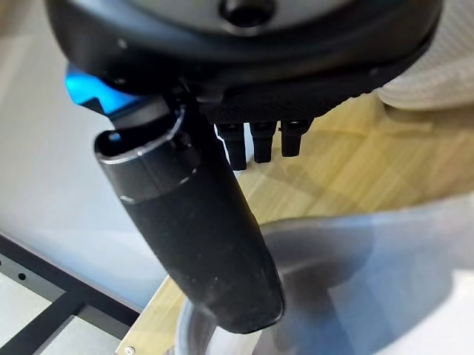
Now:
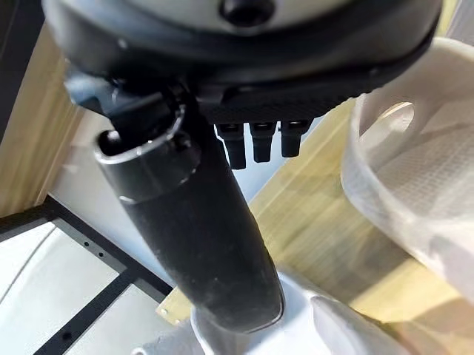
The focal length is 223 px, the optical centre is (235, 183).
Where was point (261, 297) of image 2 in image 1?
on the gripper
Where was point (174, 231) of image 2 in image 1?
on the gripper
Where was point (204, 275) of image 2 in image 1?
on the gripper
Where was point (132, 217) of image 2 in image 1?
on the gripper
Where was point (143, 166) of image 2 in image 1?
on the gripper
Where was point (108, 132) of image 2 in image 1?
on the gripper
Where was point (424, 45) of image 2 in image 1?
on the gripper
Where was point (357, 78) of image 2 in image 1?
on the gripper
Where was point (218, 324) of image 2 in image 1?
on the gripper
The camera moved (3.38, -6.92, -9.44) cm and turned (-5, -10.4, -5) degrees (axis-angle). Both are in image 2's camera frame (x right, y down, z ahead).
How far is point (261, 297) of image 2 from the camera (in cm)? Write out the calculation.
Same point in image 1: it moves with the camera, so can't triangulate
Depth by eye ≈ 8.9 cm
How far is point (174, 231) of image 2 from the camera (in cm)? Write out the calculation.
Same point in image 1: it moves with the camera, so can't triangulate
Depth by eye ≈ 6.3 cm
